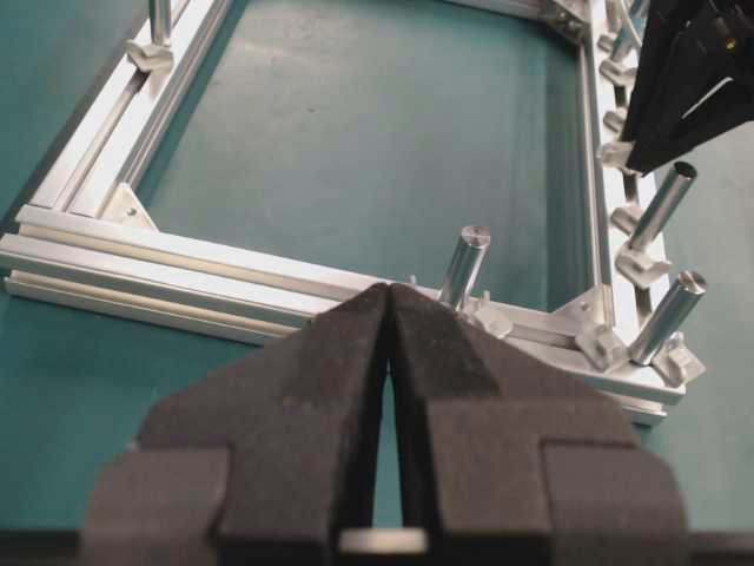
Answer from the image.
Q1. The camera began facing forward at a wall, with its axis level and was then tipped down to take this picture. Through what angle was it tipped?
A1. about 50 deg

